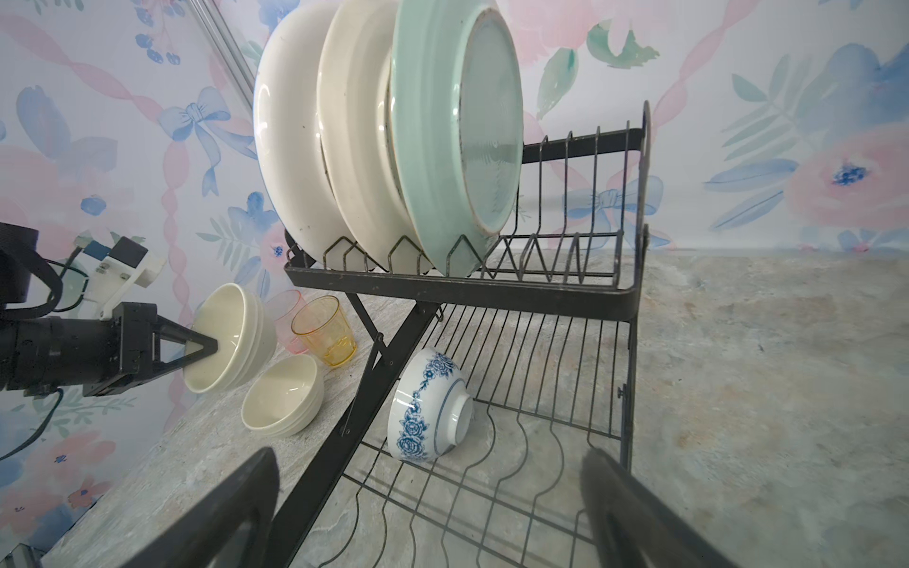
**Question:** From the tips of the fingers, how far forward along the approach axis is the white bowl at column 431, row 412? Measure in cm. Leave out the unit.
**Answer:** 15.3

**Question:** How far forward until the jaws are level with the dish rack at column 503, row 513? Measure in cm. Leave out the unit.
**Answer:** 11.9

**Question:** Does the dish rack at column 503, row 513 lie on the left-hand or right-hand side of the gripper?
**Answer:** right

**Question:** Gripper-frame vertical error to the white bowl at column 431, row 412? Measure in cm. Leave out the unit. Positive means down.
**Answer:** 14.7

